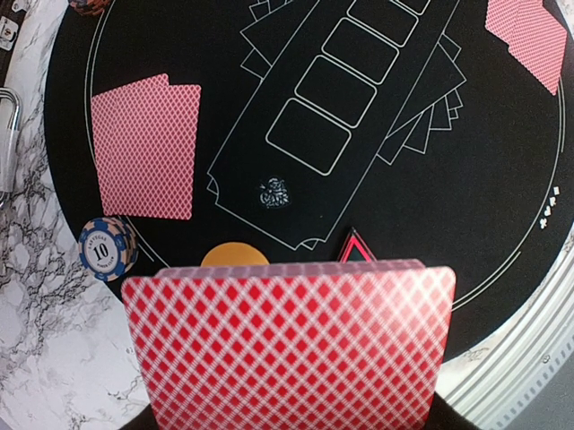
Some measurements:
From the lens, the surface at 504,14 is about 0.171 m away.
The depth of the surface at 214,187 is 0.186 m.
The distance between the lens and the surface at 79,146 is 0.179 m.
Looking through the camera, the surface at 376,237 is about 0.193 m away.
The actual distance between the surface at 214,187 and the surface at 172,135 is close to 0.045 m.
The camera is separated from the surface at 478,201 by 0.192 m.
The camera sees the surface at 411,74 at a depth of 0.179 m.
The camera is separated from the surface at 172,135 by 0.180 m.
